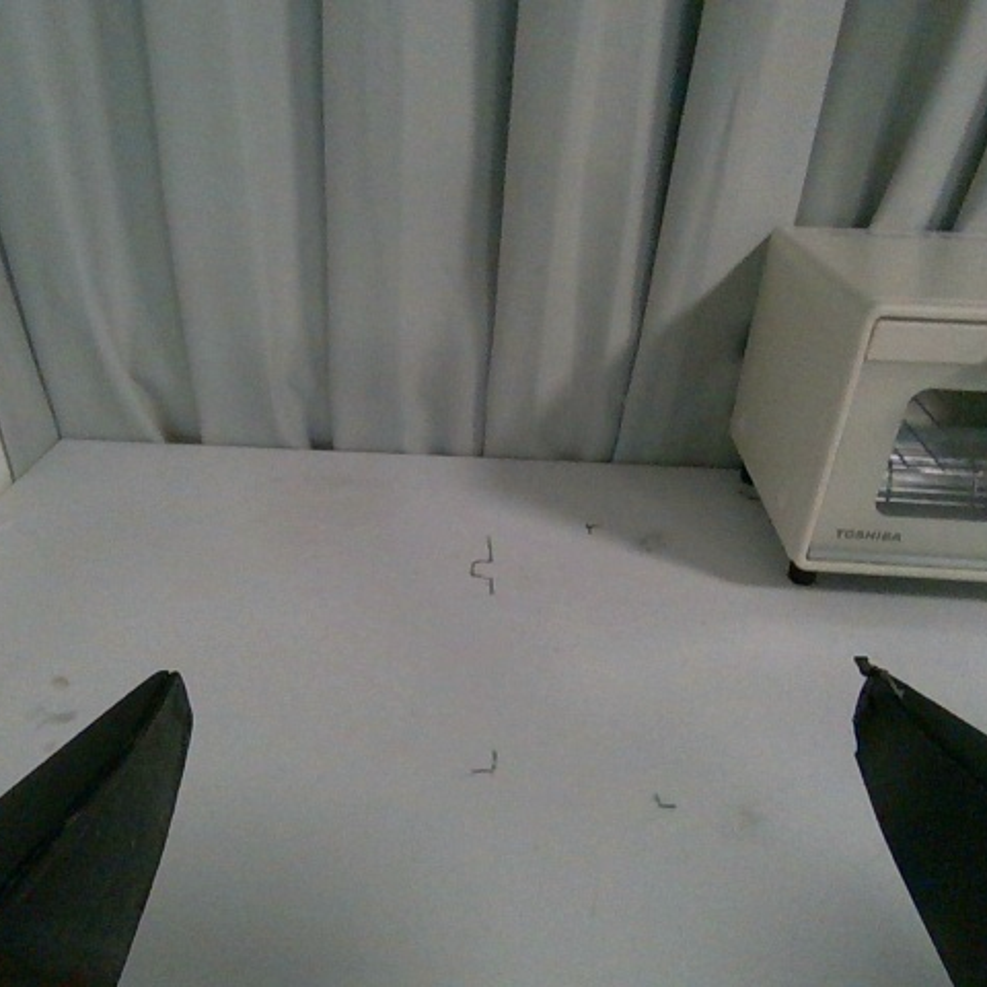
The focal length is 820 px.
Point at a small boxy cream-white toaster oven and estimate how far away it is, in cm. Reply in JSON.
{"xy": [922, 330], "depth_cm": 43.5}
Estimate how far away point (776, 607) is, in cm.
53.9
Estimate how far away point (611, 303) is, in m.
0.604
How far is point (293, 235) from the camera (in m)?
0.591
